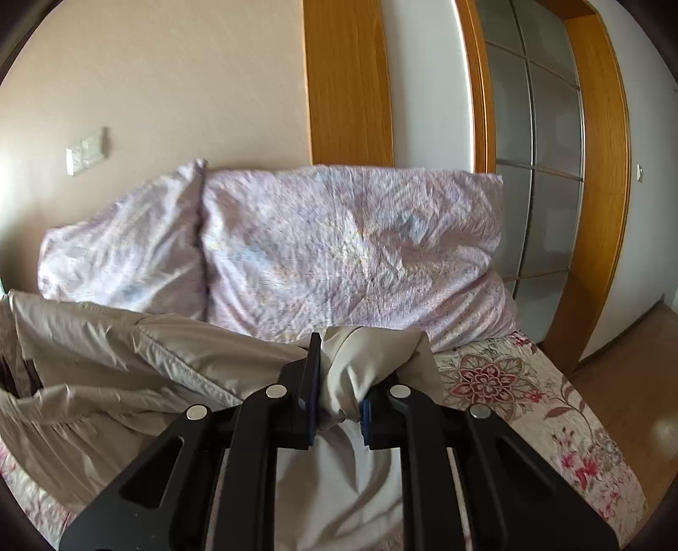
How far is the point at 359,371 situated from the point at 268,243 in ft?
1.055

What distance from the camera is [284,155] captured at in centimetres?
45.5

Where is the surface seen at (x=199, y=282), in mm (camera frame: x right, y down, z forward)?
(-238, 12, 405)

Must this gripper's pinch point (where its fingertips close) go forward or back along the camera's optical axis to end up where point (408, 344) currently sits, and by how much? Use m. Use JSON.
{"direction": "back", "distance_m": 0.026}

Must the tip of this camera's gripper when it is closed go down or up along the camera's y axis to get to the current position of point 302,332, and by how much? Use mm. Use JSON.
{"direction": "down", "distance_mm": 50}

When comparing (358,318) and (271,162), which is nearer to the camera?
(358,318)

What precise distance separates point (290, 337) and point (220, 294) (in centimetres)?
13.7

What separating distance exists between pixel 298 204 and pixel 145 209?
29.2 centimetres

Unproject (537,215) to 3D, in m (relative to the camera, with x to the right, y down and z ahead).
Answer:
(0.861, -0.261, 0.864)

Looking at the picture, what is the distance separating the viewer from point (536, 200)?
0.833 m

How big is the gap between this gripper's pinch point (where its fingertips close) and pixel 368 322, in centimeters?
26.9

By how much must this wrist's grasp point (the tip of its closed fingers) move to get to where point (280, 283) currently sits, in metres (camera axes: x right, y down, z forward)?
(-0.084, -0.026, 0.244)

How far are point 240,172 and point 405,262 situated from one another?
310 millimetres

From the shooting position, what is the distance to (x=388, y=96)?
0.402 metres

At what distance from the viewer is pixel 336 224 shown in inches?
14.76

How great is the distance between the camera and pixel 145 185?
1.277 feet

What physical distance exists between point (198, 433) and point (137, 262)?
444 millimetres

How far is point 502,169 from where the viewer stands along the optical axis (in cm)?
77.5

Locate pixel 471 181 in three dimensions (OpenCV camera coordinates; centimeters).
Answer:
(24.7, -17.5, 41.5)

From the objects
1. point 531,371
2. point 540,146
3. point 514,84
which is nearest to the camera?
point 531,371

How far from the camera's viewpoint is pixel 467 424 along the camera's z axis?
0.198 feet

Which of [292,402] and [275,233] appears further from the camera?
[275,233]

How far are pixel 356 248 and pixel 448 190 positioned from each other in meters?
0.196

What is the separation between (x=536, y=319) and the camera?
1178 millimetres

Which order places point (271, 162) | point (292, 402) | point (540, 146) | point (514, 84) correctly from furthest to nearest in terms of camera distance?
point (540, 146), point (514, 84), point (271, 162), point (292, 402)

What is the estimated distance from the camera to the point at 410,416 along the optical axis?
0.210 ft
